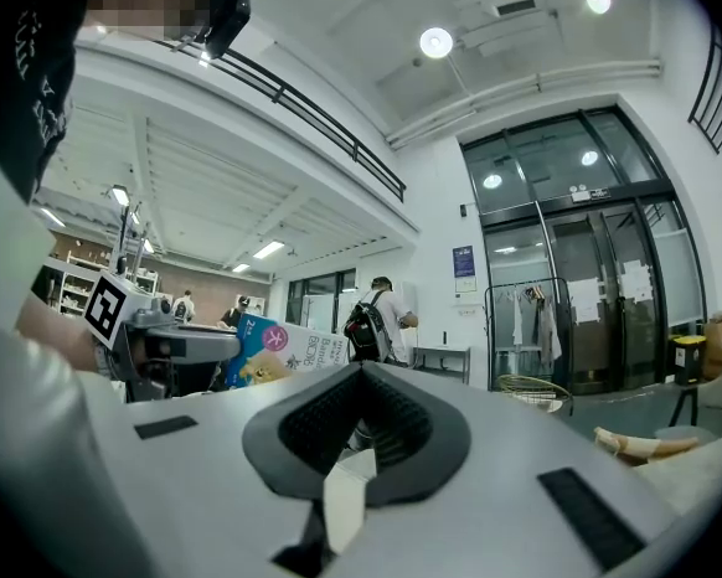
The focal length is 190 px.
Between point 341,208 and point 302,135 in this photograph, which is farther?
point 341,208

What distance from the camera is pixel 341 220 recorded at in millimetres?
2858

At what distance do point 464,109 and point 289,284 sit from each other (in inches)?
248.80

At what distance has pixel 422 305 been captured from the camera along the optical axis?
9.188ft

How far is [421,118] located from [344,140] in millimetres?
2070

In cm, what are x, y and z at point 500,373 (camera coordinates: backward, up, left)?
(-212.6, -119.9, -189.6)

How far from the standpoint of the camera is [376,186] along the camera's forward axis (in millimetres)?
2202

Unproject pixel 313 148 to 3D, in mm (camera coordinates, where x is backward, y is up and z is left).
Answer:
(-1548, 1396, 484)

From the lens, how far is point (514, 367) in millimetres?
2029

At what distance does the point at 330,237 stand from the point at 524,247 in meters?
3.319

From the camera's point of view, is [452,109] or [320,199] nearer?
[320,199]

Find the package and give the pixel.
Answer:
(282,349)

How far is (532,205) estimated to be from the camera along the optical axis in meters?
2.035

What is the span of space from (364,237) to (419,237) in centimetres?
106.6

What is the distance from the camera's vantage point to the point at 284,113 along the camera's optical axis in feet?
4.206

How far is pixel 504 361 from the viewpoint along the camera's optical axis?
212.9 cm

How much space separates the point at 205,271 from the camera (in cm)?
455.1

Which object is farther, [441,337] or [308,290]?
[308,290]
